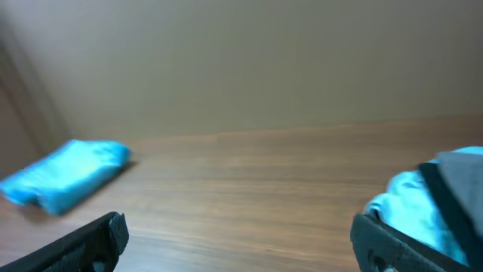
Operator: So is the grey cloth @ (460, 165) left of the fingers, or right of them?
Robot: Right.
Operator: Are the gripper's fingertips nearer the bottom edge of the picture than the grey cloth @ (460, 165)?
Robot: Yes.
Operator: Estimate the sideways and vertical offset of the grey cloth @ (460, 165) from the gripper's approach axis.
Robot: Right by 29.7cm / down by 10.2cm.
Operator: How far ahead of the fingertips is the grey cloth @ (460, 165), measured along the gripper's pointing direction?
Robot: 21.0cm.
